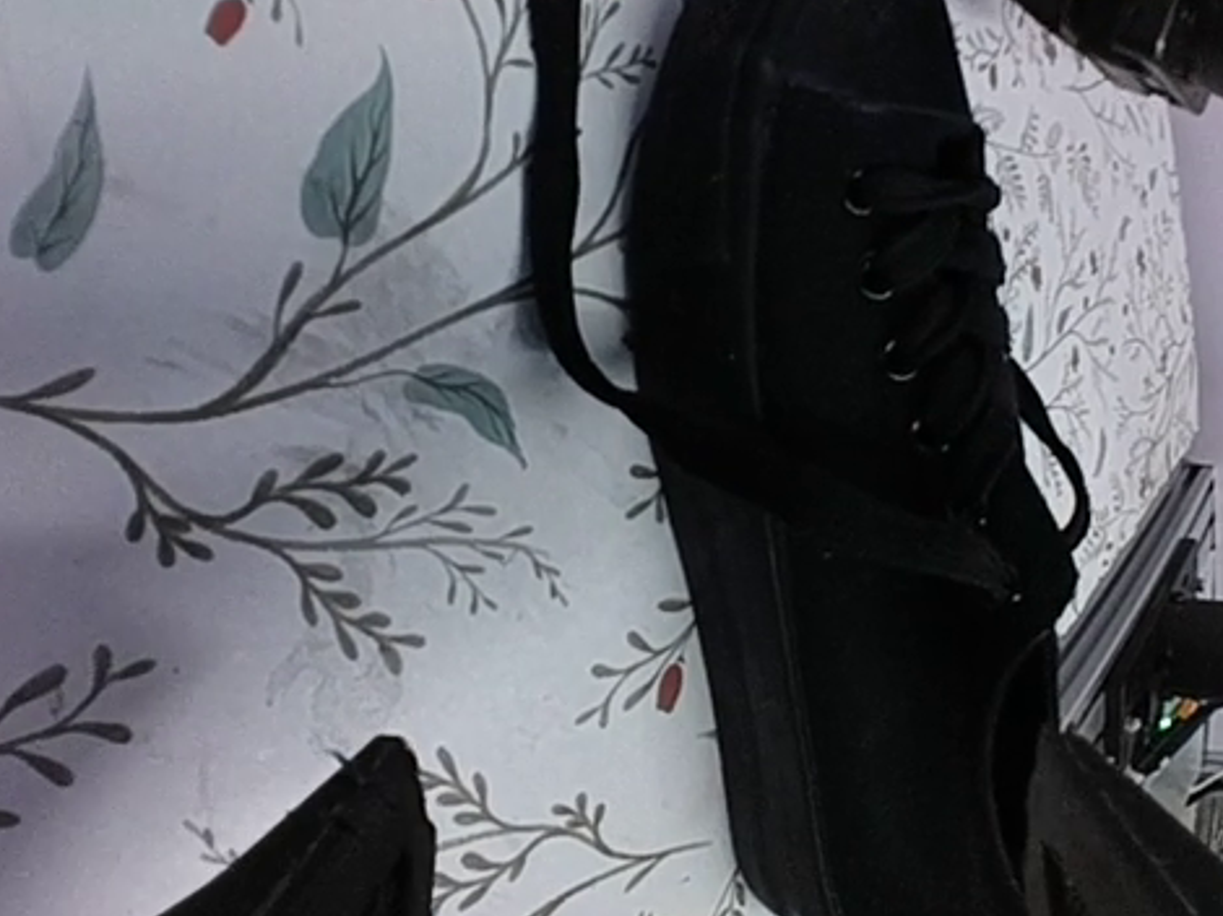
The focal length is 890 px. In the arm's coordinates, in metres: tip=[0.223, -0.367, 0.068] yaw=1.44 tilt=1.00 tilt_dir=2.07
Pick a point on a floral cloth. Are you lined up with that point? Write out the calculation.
Floral cloth: pixel (261, 495)
Going straight down, the gripper lands at: (431, 675)
Gap right in the image ~ -0.028 m
Gap up in the image ~ 0.032 m
Image right, in the arm's axes = (cos(yaw), sin(yaw)) = (cos(1.44), sin(1.44)) = (0.130, 0.991)
Image up, in the arm's axes = (-sin(yaw), cos(yaw)) = (-0.991, 0.130)
Move = gap right * image right + gap up * image up = -0.028 * (0.130, 0.991) + 0.032 * (-0.991, 0.130) = (-0.035, -0.024) m
Goal = tip + move = (0.223, -0.367) + (-0.035, -0.024) = (0.188, -0.391) m
Length of the move = sqrt((-0.035)**2 + (-0.024)**2) = 0.042 m
Lined up (within 0.02 m)? 0.042 >= 0.02, so no
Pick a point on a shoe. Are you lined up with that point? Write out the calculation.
Shoe: pixel (833, 404)
Going straight down, the gripper lands at: (431, 675)
Gap right in the image ~ 0.064 m
Gap up in the image ~ 0.045 m
Image right, in the arm's axes = (cos(yaw), sin(yaw)) = (cos(1.44), sin(1.44)) = (0.130, 0.991)
Image up, in the arm's axes = (-sin(yaw), cos(yaw)) = (-0.991, 0.130)
Move = gap right * image right + gap up * image up = 0.064 * (0.130, 0.991) + 0.045 * (-0.991, 0.130) = (-0.036, 0.069) m
Goal = tip + move = (0.223, -0.367) + (-0.036, 0.069) = (0.187, -0.298) m
Length of the move = sqrt((-0.036)**2 + 0.069**2) = 0.078 m
Lined up (within 0.02 m)? 0.078 >= 0.02, so no
